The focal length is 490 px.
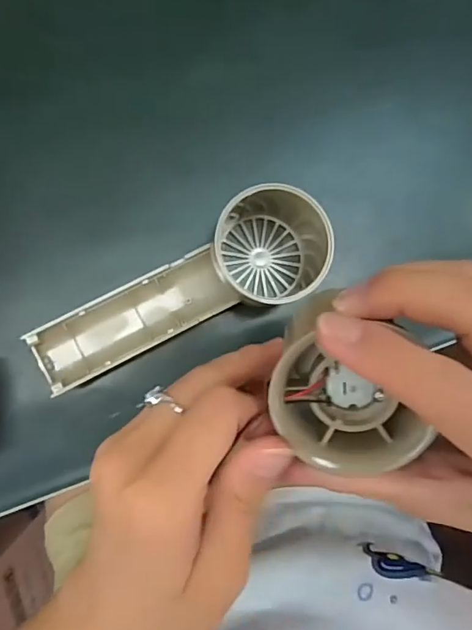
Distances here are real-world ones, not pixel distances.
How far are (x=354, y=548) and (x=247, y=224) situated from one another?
0.699 ft

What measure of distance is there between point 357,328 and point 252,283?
14.7 centimetres

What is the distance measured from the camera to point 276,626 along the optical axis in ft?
0.91

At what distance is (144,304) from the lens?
0.26 metres

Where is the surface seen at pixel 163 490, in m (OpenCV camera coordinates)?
(-0.023, 0.055, 0.154)

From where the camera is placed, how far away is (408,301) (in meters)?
0.14

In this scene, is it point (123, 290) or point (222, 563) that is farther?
point (123, 290)

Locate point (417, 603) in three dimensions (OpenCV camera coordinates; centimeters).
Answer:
(9.6, 15.3, 26.0)

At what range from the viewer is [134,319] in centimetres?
25.6

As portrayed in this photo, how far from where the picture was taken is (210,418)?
166 millimetres

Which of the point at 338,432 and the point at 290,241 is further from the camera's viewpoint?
the point at 290,241

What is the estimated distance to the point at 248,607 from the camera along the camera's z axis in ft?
0.96

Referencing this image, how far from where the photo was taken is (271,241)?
0.934 feet

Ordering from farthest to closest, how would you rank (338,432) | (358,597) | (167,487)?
1. (358,597)
2. (338,432)
3. (167,487)

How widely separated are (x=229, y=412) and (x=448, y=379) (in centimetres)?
7.0

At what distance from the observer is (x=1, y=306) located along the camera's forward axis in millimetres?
281

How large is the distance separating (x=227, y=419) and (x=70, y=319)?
0.12m

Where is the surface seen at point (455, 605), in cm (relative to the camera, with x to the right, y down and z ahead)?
(11.3, 14.9, 25.1)

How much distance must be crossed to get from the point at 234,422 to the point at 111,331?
113 mm

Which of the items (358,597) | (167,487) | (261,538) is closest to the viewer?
(167,487)

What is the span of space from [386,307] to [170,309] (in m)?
0.14

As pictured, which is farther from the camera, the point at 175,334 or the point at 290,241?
the point at 290,241

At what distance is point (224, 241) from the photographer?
28.1 cm
